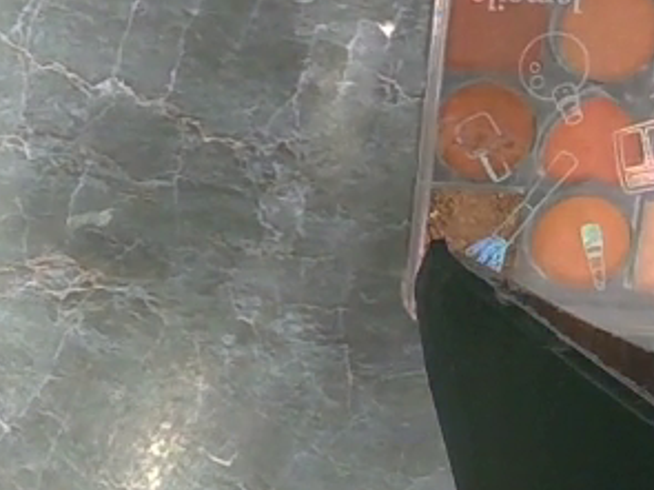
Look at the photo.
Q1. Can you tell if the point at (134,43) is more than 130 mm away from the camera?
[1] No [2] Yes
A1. 2

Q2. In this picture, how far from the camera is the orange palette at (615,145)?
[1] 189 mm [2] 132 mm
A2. 1

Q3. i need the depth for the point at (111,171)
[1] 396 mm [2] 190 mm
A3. 2

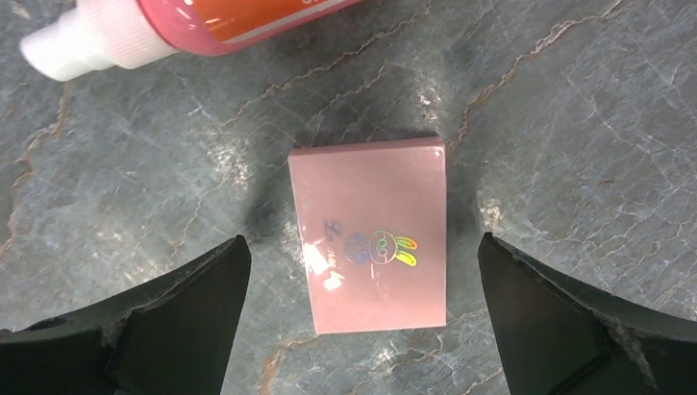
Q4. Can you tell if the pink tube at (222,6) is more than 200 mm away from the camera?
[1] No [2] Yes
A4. 1

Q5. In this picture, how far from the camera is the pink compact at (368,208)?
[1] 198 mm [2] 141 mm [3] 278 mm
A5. 2

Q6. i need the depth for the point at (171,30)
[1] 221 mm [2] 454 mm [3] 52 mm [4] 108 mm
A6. 4

